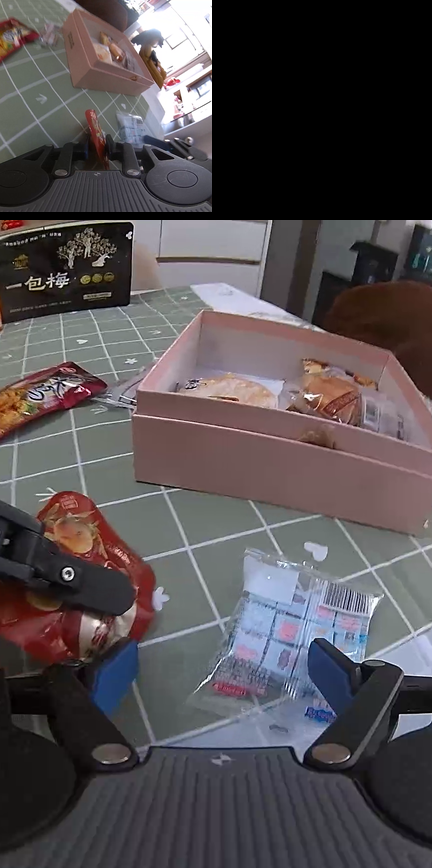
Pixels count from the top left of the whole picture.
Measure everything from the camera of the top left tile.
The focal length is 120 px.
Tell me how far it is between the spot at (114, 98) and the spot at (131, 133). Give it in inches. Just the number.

3.2

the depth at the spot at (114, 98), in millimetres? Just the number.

256

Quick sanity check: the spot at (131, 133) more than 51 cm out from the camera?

no

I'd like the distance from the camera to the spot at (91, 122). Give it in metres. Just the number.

0.128

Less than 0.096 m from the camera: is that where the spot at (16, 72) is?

no

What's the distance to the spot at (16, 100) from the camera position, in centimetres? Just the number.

12.1

